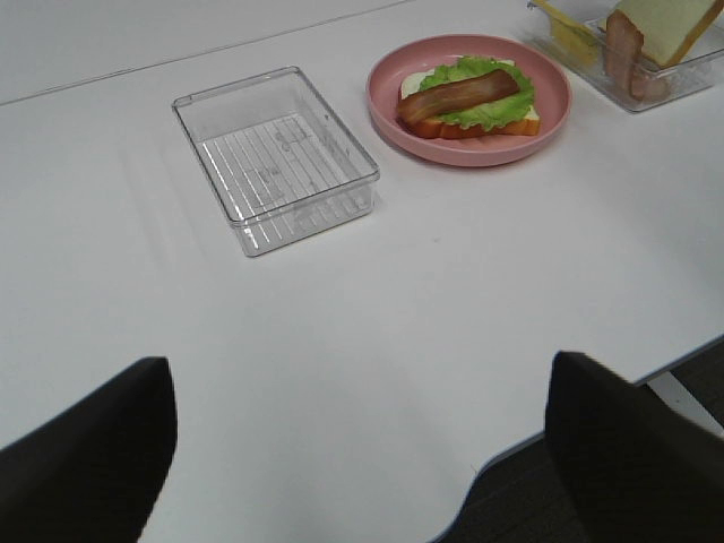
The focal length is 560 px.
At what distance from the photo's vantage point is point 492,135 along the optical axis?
0.561 m

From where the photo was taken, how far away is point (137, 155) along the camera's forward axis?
0.565 meters

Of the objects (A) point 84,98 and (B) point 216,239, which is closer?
(B) point 216,239

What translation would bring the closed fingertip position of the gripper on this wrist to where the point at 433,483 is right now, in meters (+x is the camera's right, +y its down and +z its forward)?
(0.046, 0.114, 0.225)

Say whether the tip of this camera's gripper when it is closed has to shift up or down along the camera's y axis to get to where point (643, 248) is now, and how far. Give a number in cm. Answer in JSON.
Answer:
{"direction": "up", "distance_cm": 3.0}

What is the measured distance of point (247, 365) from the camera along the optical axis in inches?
15.90

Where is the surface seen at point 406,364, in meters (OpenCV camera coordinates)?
(0.034, 0.085, 0.400)

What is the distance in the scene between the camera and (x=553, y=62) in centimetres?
60.1

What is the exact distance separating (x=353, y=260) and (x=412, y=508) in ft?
0.648

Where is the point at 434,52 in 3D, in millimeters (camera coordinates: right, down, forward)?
(86, -222, 641)

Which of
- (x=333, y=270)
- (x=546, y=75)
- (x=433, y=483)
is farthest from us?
(x=546, y=75)

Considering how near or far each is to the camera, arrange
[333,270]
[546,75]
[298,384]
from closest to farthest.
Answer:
[298,384], [333,270], [546,75]

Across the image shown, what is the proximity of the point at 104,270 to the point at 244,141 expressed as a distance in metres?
0.192

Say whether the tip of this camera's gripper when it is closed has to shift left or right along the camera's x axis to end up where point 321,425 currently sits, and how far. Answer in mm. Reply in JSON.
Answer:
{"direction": "left", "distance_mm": 25}

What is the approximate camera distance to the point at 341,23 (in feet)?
2.391

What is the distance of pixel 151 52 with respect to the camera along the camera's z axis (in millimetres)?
694

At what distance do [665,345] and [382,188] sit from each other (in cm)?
26.3

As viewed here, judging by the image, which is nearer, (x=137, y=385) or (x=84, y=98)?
(x=137, y=385)

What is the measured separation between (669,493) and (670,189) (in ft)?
1.642

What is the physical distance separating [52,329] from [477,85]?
0.436 m

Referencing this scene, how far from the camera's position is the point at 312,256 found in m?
0.471

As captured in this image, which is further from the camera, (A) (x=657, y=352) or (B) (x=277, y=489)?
(A) (x=657, y=352)

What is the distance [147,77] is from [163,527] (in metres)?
0.505

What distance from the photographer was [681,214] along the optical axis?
0.489m

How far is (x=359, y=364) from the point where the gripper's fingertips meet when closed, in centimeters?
28.6

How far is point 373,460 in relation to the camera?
356 mm

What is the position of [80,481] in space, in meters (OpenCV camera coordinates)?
(-0.041, 0.034, 0.082)
